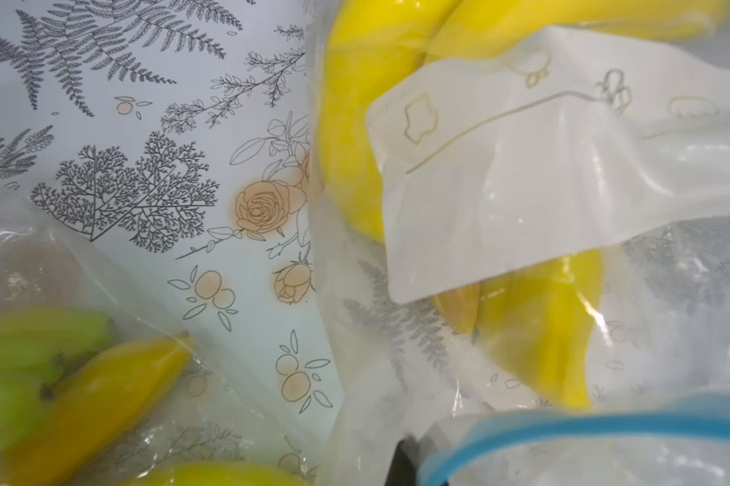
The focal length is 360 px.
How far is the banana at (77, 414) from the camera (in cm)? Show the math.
Real size ~ 2.4 cm
Endpoints: (59, 391), (104, 446)
Apparent size = sqrt((104 - 59)**2 + (446 - 391)**2) = 71 px
Depth = focal length * real size / apparent size = 360 * 2.4 / 71 = 12.2 cm
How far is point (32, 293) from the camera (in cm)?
16.4
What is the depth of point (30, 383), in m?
0.104
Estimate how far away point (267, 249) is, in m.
0.176
